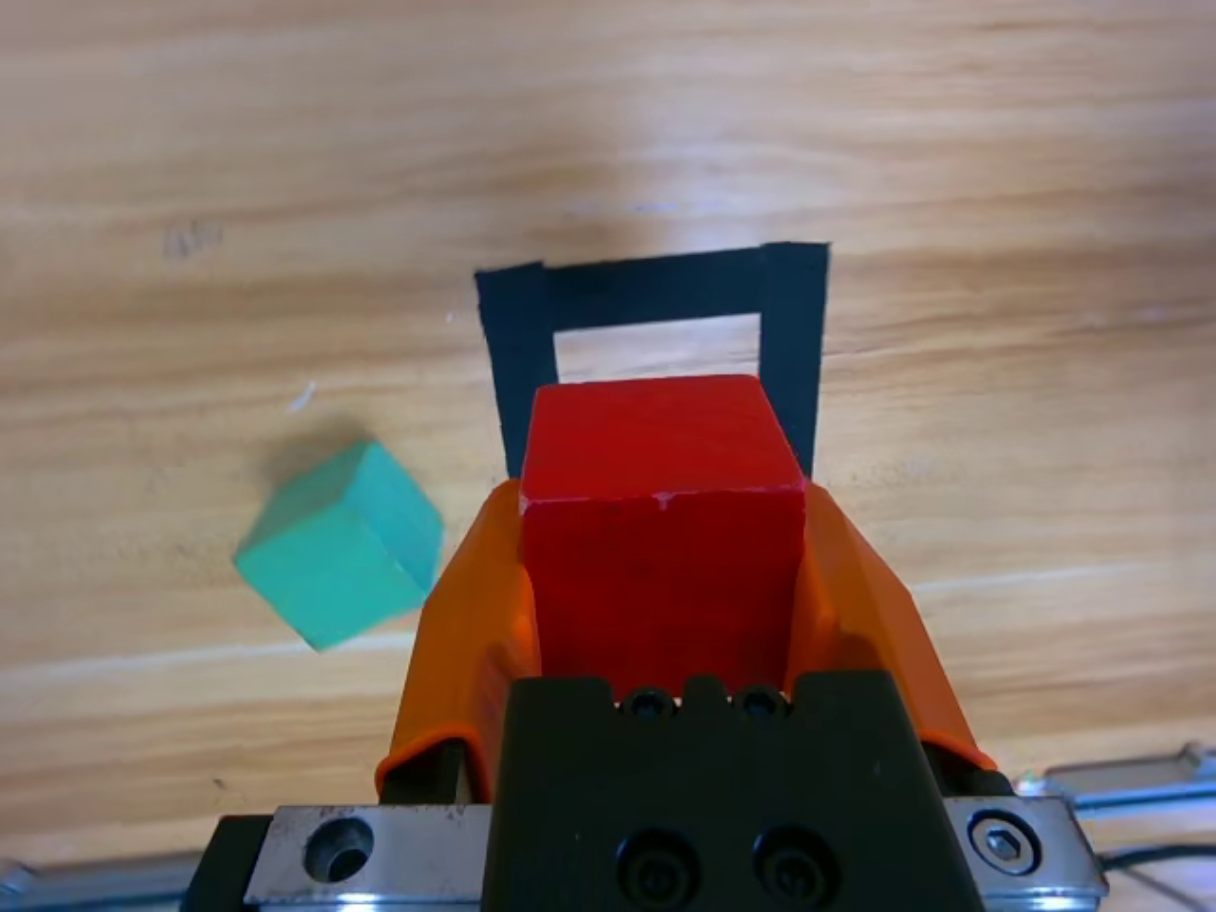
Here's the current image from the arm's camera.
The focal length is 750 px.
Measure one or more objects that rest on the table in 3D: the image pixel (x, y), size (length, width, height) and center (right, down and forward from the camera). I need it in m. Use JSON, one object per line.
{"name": "green cube", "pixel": [350, 544], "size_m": [0.043, 0.041, 0.041], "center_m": [-0.079, 0.023, 0.228]}

